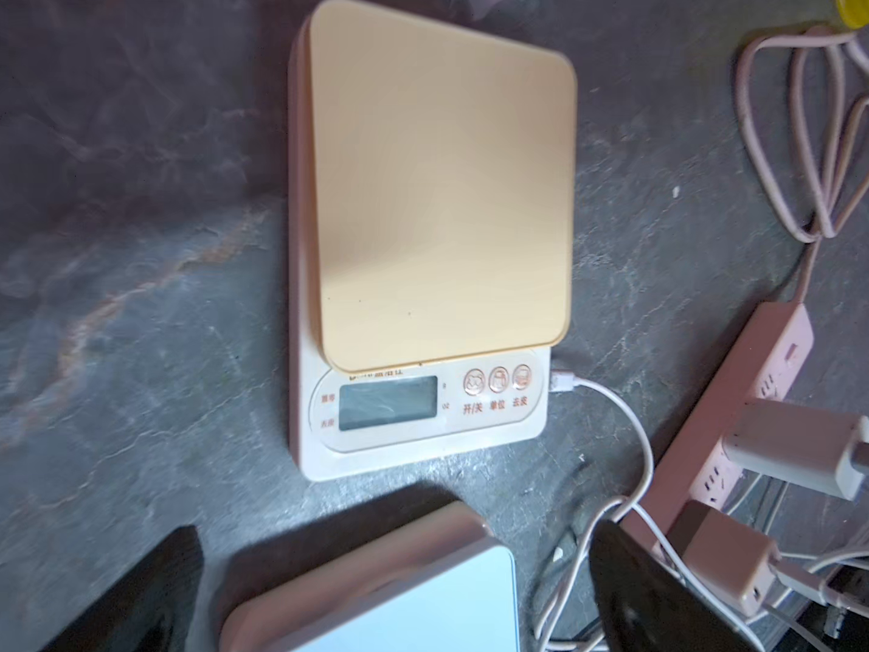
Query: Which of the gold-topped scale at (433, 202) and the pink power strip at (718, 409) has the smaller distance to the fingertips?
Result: The gold-topped scale
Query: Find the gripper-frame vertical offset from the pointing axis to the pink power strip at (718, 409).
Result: Down: 10.4 cm
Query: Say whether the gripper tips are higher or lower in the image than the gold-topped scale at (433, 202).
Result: Lower
